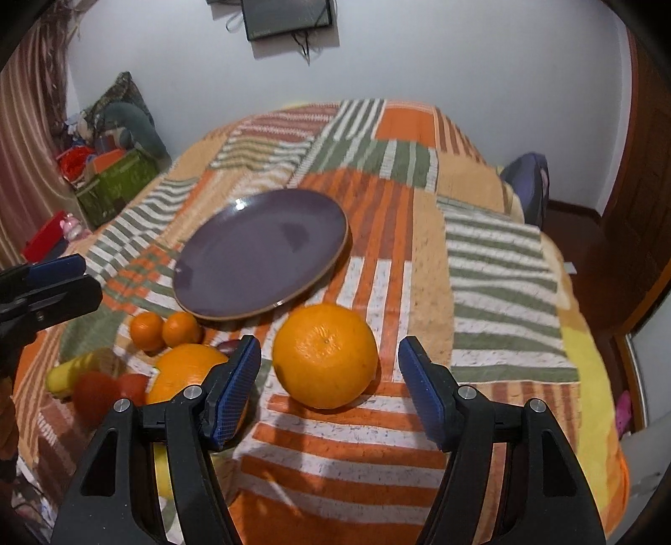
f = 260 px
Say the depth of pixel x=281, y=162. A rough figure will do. 402mm
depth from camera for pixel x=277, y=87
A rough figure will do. 1000mm
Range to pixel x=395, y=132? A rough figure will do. 418mm
